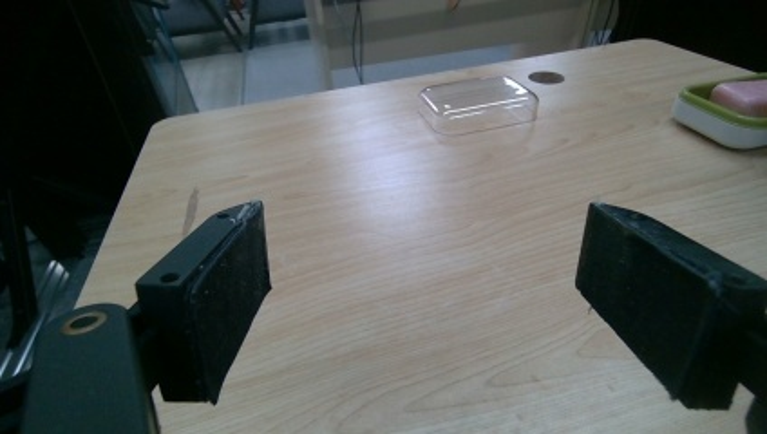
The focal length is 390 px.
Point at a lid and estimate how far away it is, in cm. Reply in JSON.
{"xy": [478, 102], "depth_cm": 47.9}
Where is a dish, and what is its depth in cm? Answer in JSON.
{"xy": [724, 122], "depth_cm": 37.7}
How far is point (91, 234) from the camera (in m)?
1.389
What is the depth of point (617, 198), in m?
0.351
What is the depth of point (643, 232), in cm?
8.2
